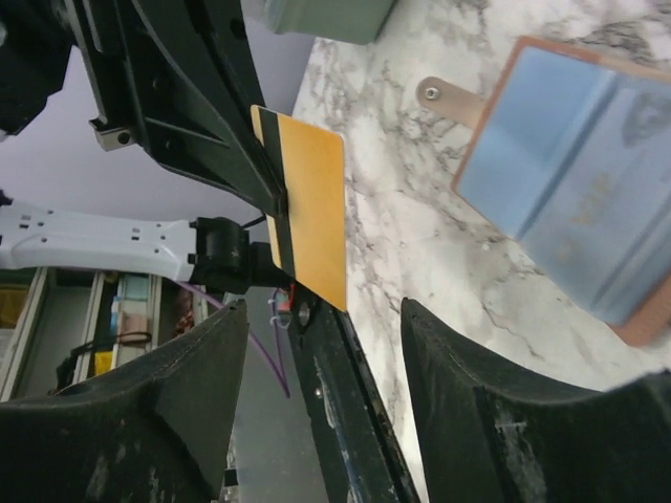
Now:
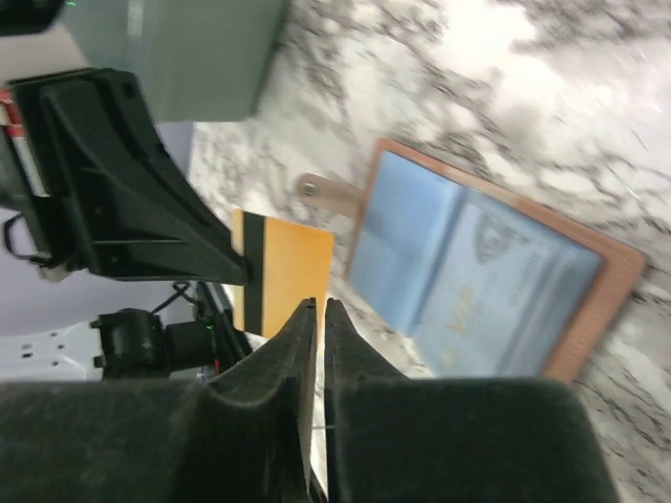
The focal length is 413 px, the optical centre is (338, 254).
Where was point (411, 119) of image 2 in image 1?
[564, 18]
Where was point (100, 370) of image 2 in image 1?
[192, 266]
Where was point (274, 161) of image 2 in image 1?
[391, 84]
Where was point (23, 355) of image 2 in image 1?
[132, 237]
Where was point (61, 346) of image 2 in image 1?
[163, 237]
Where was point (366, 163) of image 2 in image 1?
[499, 71]
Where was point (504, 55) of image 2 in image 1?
out of view
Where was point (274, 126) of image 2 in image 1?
[396, 48]
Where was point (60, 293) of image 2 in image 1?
[157, 208]
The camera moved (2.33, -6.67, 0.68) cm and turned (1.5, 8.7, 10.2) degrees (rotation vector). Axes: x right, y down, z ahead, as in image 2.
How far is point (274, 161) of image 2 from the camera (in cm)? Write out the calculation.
In image 1: (391, 84)
Lens distortion: small
Corrected for the turn = (391, 84) rotated by (-1.5, -8.7, -10.2) degrees = (299, 96)
Shift in y = 96 - 161 = -65 px
Pixels from centre = 96 - 254 = -158 px
Depth = (focal length * move down - pixels from centre * move ahead) / shift = (413 * (-6.67) - (-158) * 0.68) / (-65) = (-2754.71 - (-107.44)) / (-65) = -2647.27 / (-65) = 40.7 cm
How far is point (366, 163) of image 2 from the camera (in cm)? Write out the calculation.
In image 1: (499, 71)
Lens distortion: small
Corrected for the turn = (499, 71) rotated by (-1.5, -8.7, -10.2) degrees = (398, 72)
Shift in y = 72 - 163 = -91 px
Pixels from centre = 72 - 254 = -182 px
Depth = (focal length * move down - pixels from centre * move ahead) / shift = (413 * (-6.67) - (-182) * 0.68) / (-91) = (-2754.71 - (-123.76)) / (-91) = -2630.95 / (-91) = 28.9 cm
